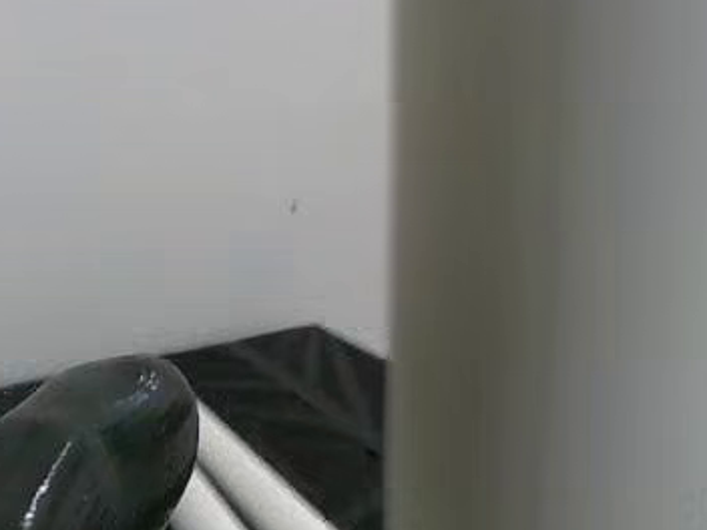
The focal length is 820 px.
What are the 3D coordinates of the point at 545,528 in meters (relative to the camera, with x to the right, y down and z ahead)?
(0.014, 0.020, 0.059)

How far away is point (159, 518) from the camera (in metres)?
0.088

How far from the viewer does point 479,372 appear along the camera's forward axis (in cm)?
5.5

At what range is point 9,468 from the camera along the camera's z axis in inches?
2.66

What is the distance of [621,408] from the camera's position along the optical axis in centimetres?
5.3

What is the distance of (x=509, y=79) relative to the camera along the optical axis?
53 millimetres

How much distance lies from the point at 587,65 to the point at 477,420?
2.4 centimetres

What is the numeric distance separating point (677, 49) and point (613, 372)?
20 millimetres

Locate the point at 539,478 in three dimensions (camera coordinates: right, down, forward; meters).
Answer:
(0.013, 0.015, 0.056)

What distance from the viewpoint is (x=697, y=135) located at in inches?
1.98

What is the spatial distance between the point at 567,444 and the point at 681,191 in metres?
0.018

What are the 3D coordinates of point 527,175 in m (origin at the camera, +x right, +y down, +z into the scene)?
(0.011, -0.005, 0.051)

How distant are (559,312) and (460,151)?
0.013 meters

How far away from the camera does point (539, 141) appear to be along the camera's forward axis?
51 mm

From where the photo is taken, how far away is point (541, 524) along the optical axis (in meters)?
0.059

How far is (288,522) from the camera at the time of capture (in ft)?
1.402
